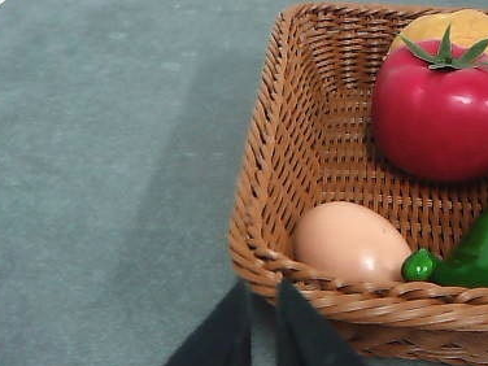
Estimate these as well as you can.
If the left side of the image is trimmed away right up to the gripper, is the tomato located at 449,123 removed?
(a) yes
(b) no
b
Sweeping upward from the bottom border of the picture, would the egg located at 341,239 be reached before the tomato located at 449,123?
(a) no
(b) yes
b
Splitting the photo down the middle, which half would be safe to throw away if the egg located at 341,239 is needed, right or left?
(a) left
(b) right
a
Does a band rising from the image's bottom edge touch the tomato located at 449,123 before it touches the egg located at 341,239?
(a) no
(b) yes
a
If the egg located at 341,239 were nudged slightly to the right from the camera's view, would the egg located at 341,239 and the tomato located at 449,123 end up closer together or further apart?
(a) closer together
(b) further apart
a
